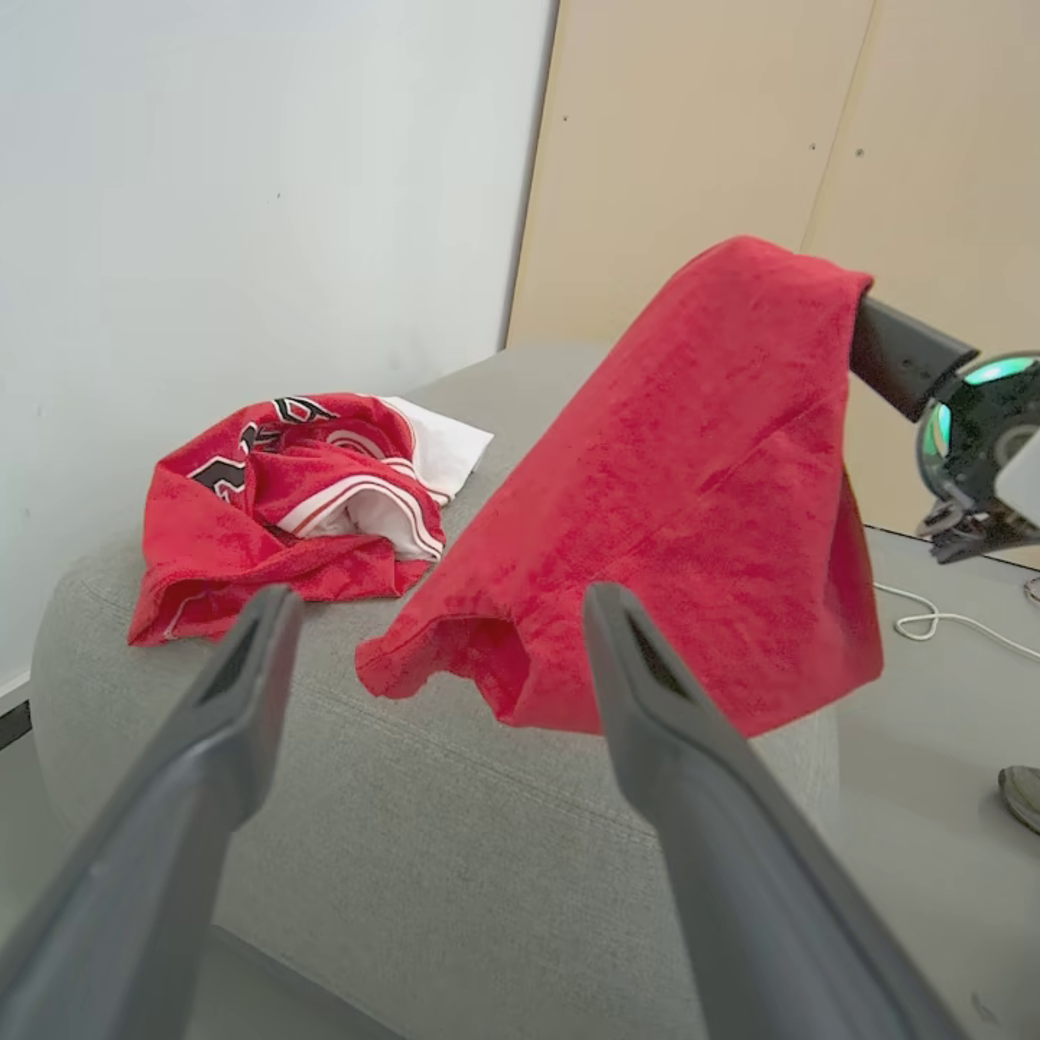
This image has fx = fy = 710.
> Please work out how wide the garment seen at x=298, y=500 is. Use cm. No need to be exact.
14
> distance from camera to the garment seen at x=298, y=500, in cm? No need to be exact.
45
